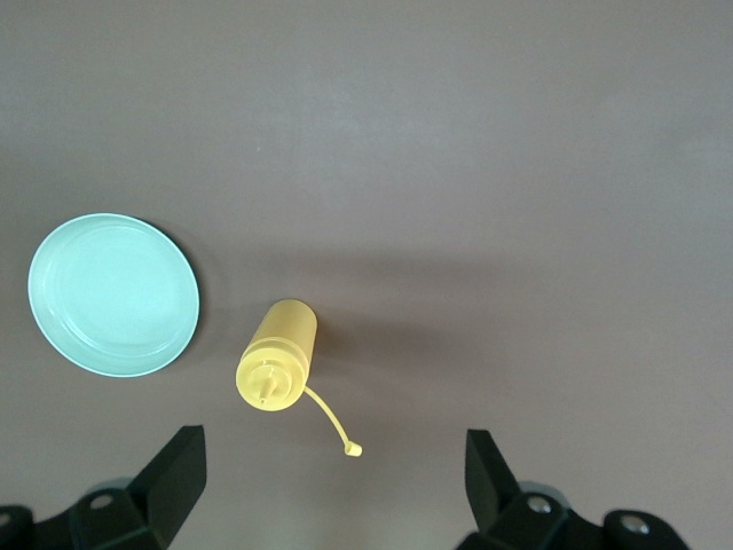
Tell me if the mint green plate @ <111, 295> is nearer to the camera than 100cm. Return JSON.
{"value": true}

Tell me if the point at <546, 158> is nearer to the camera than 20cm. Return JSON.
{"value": false}

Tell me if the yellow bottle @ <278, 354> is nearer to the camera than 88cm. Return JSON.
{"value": true}

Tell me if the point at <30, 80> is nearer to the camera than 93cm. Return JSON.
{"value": true}

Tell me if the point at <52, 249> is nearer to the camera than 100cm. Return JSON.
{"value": true}

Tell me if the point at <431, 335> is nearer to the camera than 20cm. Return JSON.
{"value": false}

